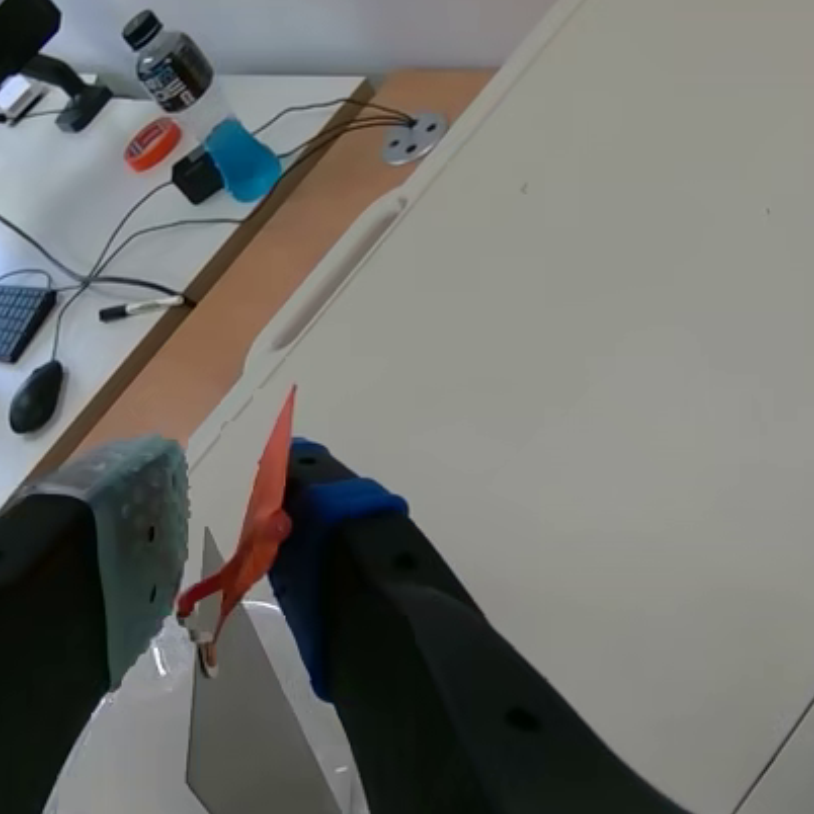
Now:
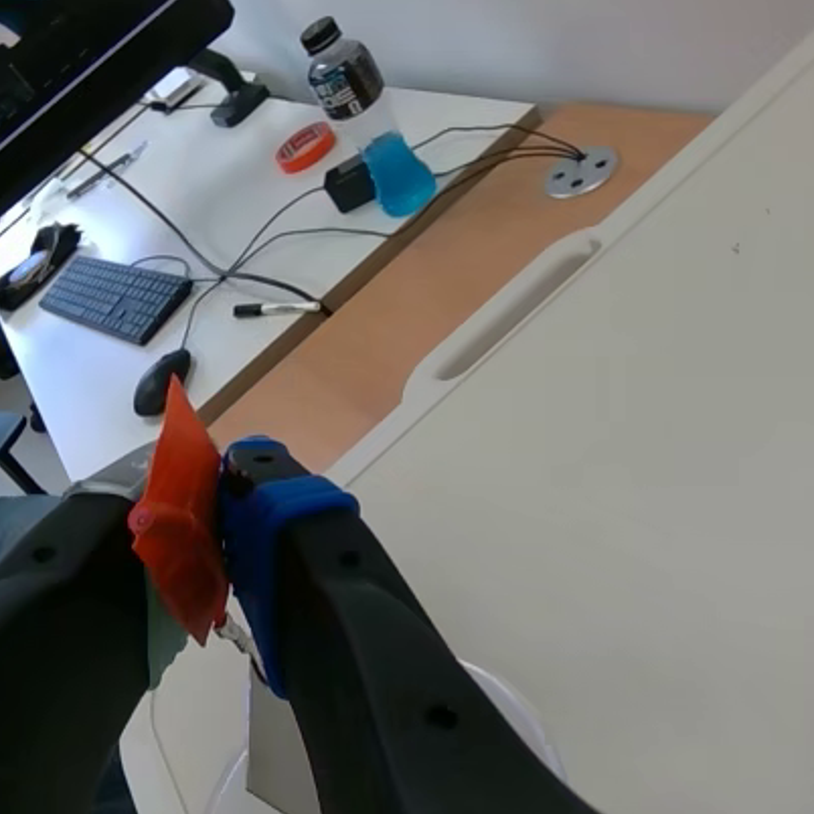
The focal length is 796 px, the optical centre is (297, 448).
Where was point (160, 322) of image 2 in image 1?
[29, 337]
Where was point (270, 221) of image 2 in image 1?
[124, 221]
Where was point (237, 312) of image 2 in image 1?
[103, 316]
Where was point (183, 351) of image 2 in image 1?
[54, 362]
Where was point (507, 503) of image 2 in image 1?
[344, 457]
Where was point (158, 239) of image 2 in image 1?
[17, 254]
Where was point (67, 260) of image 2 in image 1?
out of view
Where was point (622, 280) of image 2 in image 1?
[430, 232]
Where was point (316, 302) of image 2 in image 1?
[179, 296]
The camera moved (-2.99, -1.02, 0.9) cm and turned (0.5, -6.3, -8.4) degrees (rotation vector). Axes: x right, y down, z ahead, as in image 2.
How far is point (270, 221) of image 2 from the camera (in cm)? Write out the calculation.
Match in image 1: (124, 221)
Lens distortion: small
Without the rotation = (124, 221) rotated by (-0.5, 6.3, 8.4) degrees = (248, 216)
Parallax in x = 248 - 270 = -22 px
Pixels from centre = 248 - 297 = -49 px
Depth = (focal length * move right - pixels from centre * move ahead) / parallax = (796 * (-2.99) - (-49) * 0.9) / (-22) = (-2380.04 - (-44.1)) / (-22) = -2335.94 / (-22) = 106.2 cm
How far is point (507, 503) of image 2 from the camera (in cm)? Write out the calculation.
Match in image 1: (344, 457)
Lens distortion: small
Without the rotation = (344, 457) rotated by (-0.5, 6.3, 8.4) degrees = (430, 477)
Parallax in x = 430 - 507 = -77 px
Pixels from centre = 430 - 297 = 133 px
Depth = (focal length * move right - pixels from centre * move ahead) / parallax = (796 * (-2.99) - 133 * 0.9) / (-77) = (-2380.04 - 119.7) / (-77) = -2499.74 / (-77) = 32.5 cm
